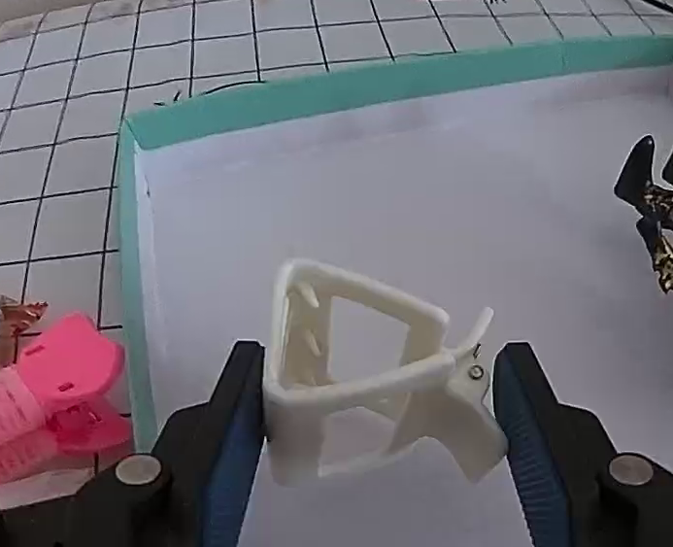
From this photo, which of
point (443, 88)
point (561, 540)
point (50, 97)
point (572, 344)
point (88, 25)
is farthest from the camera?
point (88, 25)

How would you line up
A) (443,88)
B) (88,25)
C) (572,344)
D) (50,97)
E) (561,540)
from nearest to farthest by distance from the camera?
(561,540)
(572,344)
(443,88)
(50,97)
(88,25)

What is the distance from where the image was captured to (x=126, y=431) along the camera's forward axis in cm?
14.5

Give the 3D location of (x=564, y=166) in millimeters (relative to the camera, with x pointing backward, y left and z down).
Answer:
(-202, -82, -37)

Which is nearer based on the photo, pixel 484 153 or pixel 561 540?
pixel 561 540

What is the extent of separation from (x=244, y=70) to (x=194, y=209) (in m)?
0.08

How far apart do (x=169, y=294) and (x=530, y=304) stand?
0.11 m

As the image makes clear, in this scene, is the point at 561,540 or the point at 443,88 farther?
the point at 443,88

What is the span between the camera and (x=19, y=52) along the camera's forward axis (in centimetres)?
25.7

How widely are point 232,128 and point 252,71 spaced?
62mm

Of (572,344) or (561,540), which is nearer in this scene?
(561,540)

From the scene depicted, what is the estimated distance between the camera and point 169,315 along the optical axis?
0.17 metres

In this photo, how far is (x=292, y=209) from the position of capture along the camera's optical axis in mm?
192

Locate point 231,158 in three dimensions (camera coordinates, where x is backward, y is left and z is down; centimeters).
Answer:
(-19.8, 3.6, -3.8)

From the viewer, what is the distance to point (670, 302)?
0.559 feet

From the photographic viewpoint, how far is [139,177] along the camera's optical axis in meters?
0.18

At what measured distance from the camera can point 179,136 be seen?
188 millimetres

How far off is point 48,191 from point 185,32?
10.5 centimetres

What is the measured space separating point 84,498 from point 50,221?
0.15m

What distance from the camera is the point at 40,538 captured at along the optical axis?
72 mm

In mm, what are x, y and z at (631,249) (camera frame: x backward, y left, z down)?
(-182, -98, -6)

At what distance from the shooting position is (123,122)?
0.18 meters
